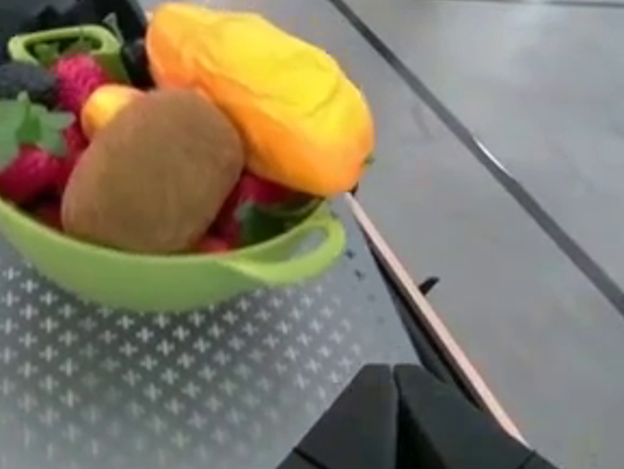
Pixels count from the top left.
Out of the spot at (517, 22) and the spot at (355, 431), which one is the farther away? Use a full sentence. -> Between the spot at (517, 22) and the spot at (355, 431), the one lying at greater depth is the spot at (517, 22).
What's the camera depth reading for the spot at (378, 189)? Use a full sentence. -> From the look of it, the spot at (378, 189) is 2.278 meters from the camera.
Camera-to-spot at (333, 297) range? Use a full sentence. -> The camera is separated from the spot at (333, 297) by 0.356 meters.
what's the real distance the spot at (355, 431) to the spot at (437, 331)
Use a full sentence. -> The straight-line distance between the spot at (355, 431) and the spot at (437, 331) is 0.454 meters.
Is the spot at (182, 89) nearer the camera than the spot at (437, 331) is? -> Yes
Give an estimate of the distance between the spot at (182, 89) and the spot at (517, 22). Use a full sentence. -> The Euclidean distance from the spot at (182, 89) to the spot at (517, 22) measures 3.838 meters.
